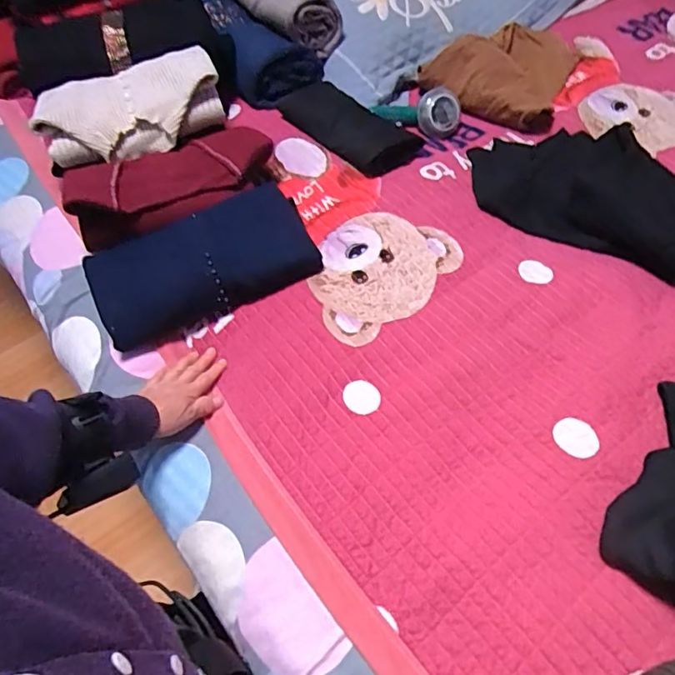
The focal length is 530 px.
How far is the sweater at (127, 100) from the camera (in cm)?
74.0
